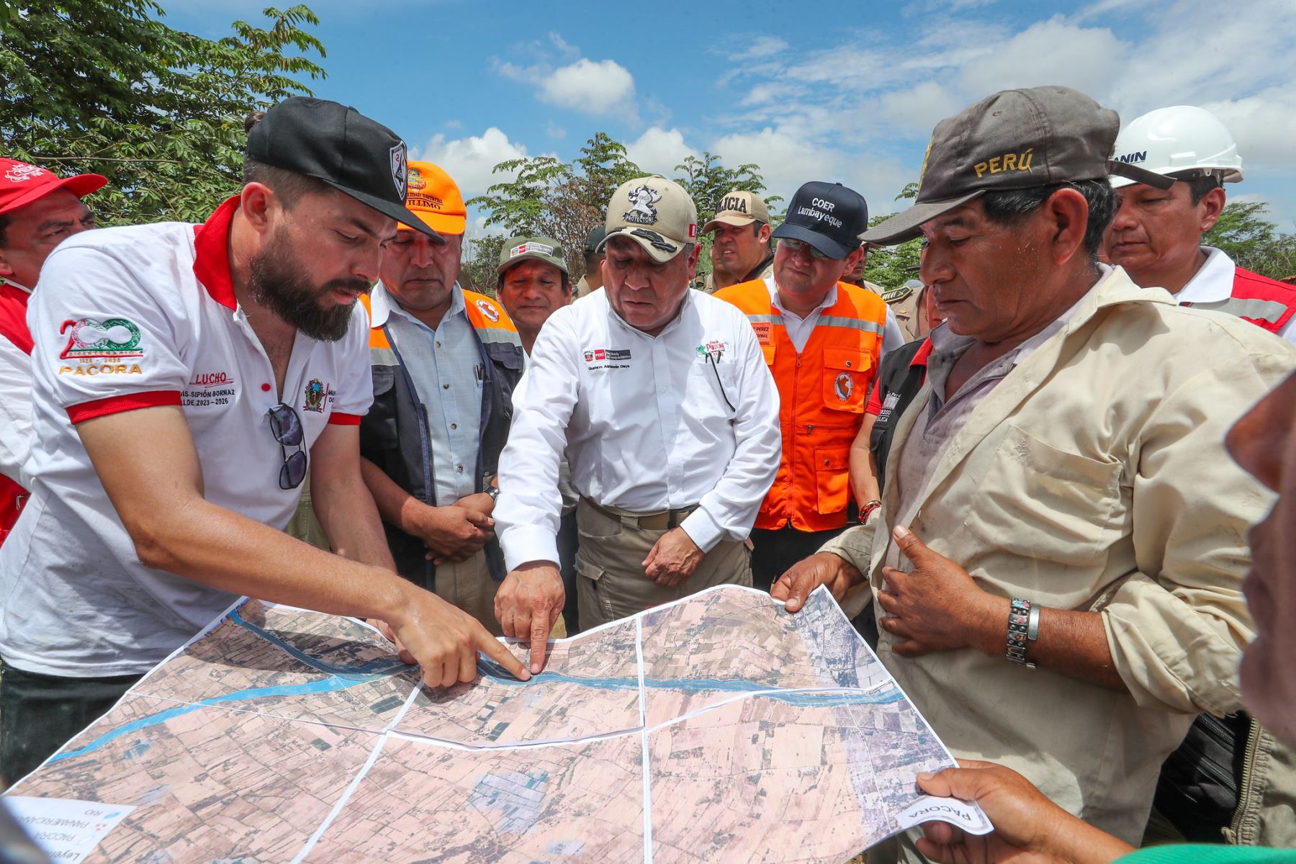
1. How about the beige baseball cap near (652,217), does it exceed 0.29 meters across? (Y/N)
N
2. Range to the white hard hat?
1.90 meters
3. Tell me how long the dark sunglasses near (285,439) is, end to end.
0.12 meters
